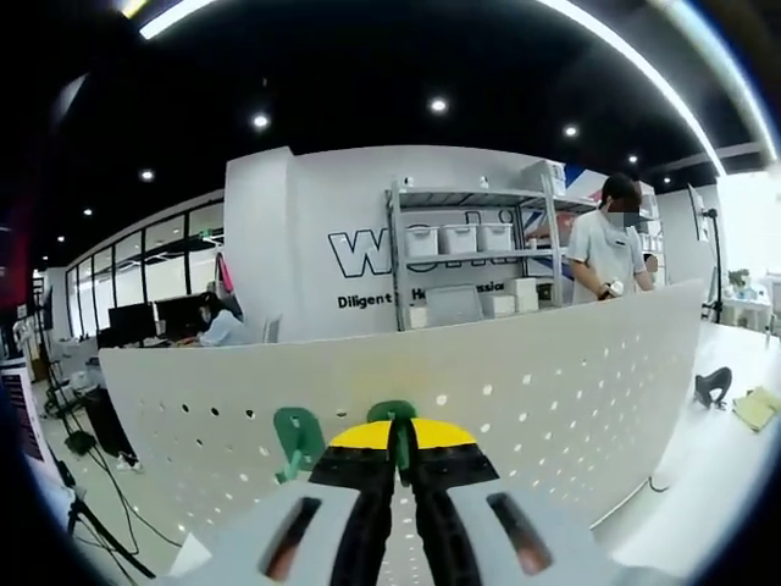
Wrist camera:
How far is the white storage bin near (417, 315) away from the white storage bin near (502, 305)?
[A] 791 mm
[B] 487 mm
A
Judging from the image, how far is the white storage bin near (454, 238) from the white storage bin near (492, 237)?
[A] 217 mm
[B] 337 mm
B
